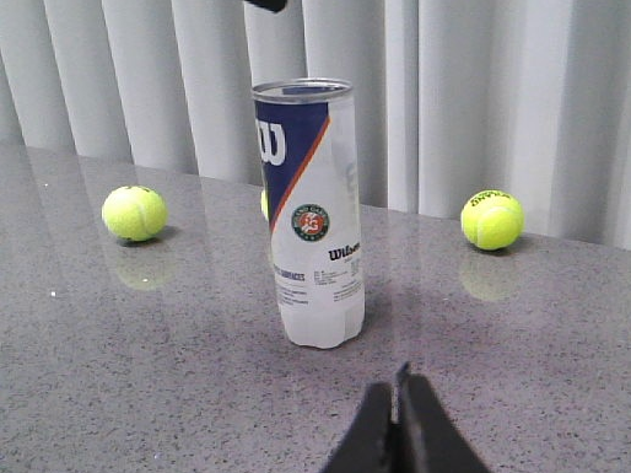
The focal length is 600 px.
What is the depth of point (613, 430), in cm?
41.1
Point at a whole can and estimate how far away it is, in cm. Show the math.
Pixel: (312, 211)
Endpoints: (268, 218), (358, 208)
Span in pixels = √((358 − 268)² + (218 − 208)²) = 91 px
Actual span ≈ 6.9 cm
Distance from the camera = focal length × actual span ÷ span in pixels = 600 × 6.9 ÷ 91 = 45.5 cm
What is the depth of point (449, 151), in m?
0.743
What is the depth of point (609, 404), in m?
0.435
